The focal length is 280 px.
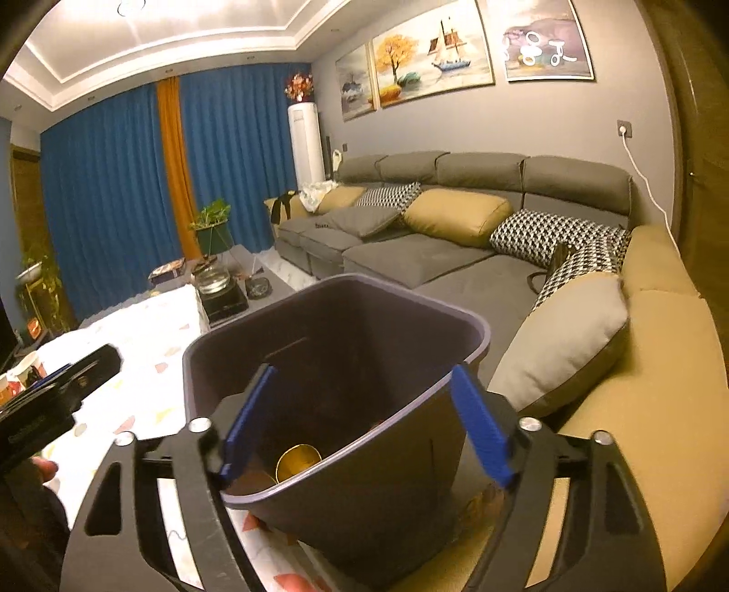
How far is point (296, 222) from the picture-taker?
2427mm

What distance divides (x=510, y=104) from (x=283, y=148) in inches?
105.28

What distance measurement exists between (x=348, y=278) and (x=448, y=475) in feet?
0.827

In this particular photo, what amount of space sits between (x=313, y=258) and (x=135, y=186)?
234.5 centimetres

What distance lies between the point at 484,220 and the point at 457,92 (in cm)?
110.3

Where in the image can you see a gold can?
(296, 459)

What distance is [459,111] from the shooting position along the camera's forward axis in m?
1.602

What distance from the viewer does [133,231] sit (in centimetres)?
229.3

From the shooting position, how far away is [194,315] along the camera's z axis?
1.457ft

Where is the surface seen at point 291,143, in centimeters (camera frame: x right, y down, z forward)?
(-89.2, -192.9, 307.0)

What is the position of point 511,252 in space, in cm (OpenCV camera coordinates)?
(69.3, -20.9, 117.3)

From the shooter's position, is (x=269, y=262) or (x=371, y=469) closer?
(x=371, y=469)

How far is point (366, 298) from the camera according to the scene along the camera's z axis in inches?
13.24

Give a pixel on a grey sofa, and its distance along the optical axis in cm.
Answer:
(456, 254), 132.1 cm

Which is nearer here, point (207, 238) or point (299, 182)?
point (207, 238)

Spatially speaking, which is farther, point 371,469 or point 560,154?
point 560,154

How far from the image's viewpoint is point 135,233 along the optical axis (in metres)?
2.313

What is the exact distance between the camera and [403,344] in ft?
0.991

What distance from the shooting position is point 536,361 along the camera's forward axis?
0.337 m
